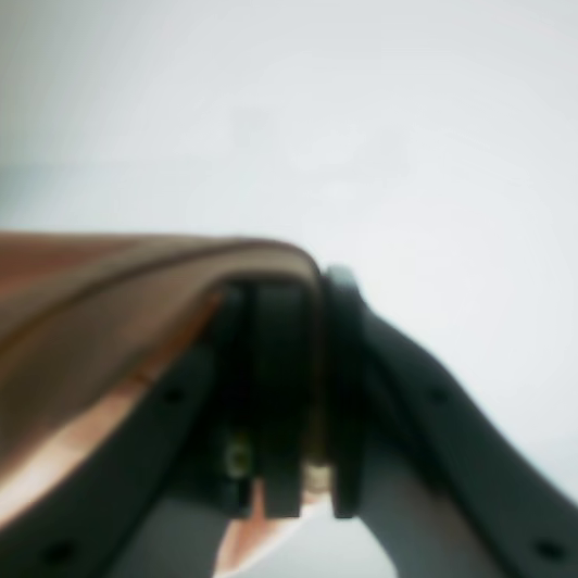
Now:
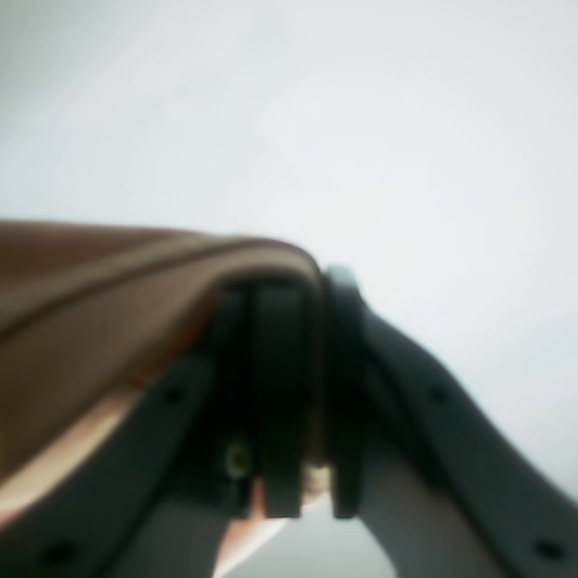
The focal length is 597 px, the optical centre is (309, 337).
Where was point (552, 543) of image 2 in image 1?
on the gripper
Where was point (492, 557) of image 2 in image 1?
on the gripper
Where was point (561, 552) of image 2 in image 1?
on the gripper
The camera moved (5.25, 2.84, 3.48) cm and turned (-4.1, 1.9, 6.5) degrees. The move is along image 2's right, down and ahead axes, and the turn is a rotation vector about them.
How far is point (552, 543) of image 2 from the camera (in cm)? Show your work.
In image 1: it moves with the camera, so can't triangulate
Depth: about 5.9 cm
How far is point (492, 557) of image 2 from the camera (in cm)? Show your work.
In image 1: it moves with the camera, so can't triangulate
Depth: about 5.8 cm
